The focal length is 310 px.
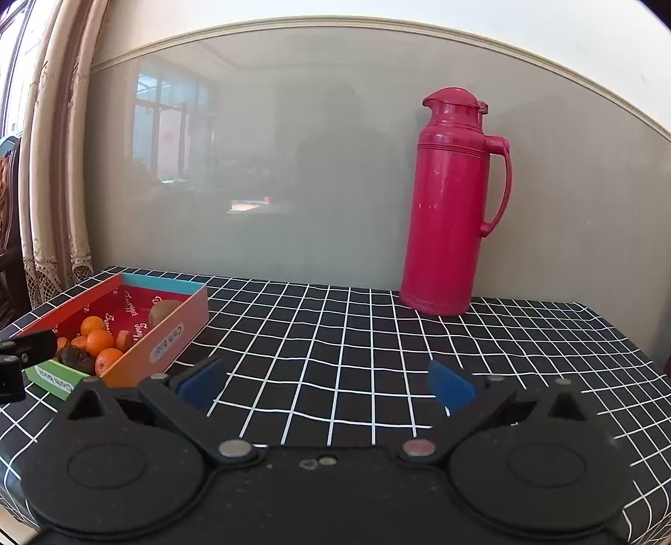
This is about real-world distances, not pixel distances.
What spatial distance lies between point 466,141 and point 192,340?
482 millimetres

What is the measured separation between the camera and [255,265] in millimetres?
628

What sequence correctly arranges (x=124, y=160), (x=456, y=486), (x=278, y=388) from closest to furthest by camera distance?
(x=456, y=486) < (x=278, y=388) < (x=124, y=160)

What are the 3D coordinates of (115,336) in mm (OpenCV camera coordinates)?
(-289, 70, 347)

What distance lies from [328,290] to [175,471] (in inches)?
20.58

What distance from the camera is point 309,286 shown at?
0.585 m

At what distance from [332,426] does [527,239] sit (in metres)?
0.548

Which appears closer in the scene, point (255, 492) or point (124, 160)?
point (255, 492)

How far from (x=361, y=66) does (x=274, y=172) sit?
0.271 m

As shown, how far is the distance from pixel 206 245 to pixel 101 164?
378mm

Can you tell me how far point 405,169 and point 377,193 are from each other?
7.0cm

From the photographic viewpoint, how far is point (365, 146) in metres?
0.534

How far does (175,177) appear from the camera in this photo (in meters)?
0.583

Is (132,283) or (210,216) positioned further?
(210,216)

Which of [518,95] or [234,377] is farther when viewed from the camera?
[518,95]

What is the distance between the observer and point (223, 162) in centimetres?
56.5

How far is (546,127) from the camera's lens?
0.468 meters

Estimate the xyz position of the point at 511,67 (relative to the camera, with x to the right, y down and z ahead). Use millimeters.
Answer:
(372, -443, 436)

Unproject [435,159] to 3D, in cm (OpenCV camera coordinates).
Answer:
(16.5, -19.3, 43.5)

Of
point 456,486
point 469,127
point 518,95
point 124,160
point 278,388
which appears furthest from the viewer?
point 124,160

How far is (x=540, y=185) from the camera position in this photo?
510mm

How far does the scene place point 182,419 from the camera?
0.207ft

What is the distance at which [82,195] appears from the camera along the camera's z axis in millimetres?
558
